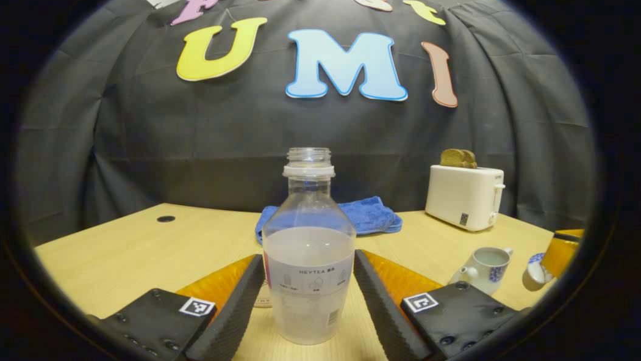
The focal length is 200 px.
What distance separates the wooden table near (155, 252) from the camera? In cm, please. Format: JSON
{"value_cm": 26.4}
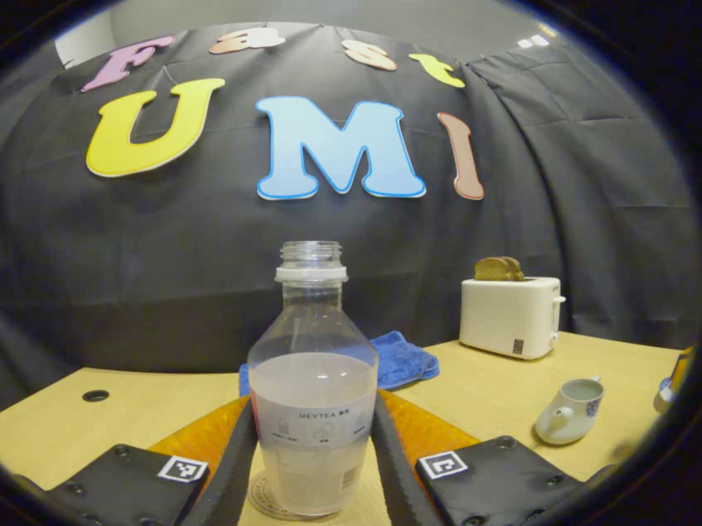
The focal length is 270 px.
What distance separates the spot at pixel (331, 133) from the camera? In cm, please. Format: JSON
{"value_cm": 47.7}
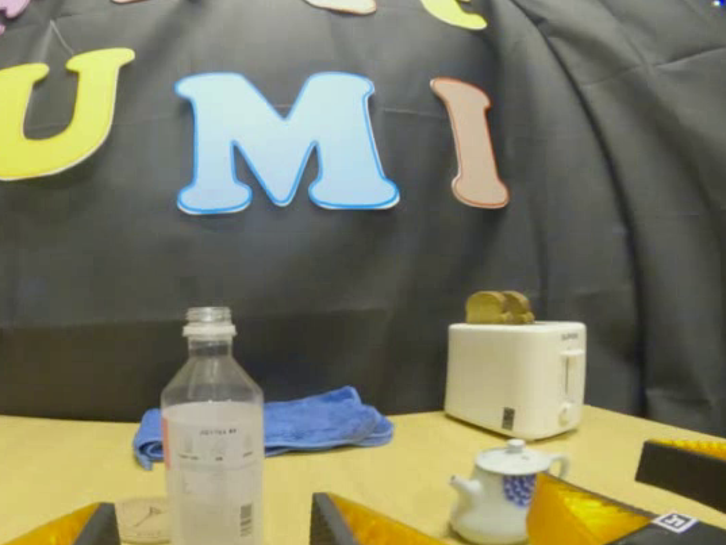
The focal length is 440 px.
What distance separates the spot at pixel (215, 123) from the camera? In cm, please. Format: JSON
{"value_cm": 68.0}
